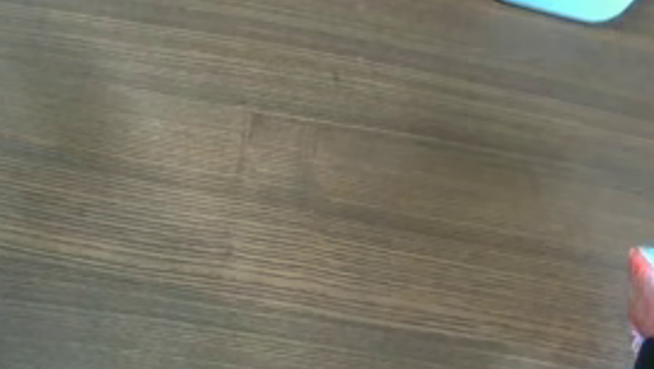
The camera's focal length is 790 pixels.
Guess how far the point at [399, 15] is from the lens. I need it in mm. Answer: 480
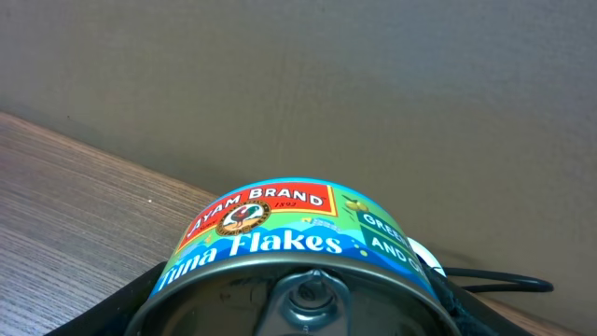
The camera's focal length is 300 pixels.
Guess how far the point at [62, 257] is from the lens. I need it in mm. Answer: 205
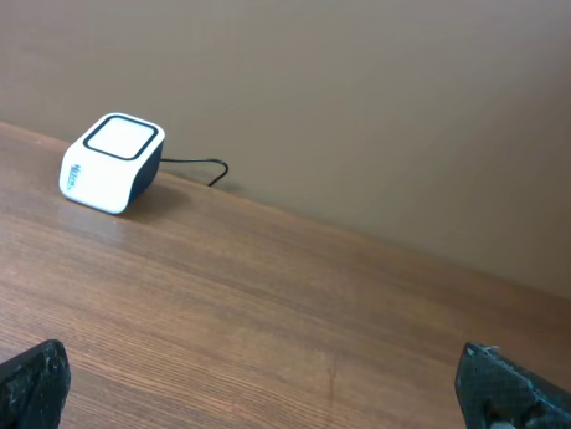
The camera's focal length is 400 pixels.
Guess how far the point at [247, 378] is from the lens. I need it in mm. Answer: 325
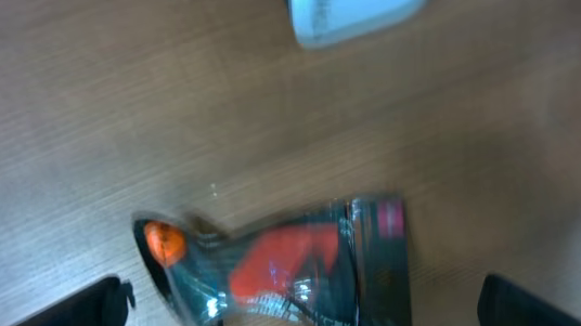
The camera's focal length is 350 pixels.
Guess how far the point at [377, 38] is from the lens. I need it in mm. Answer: 228
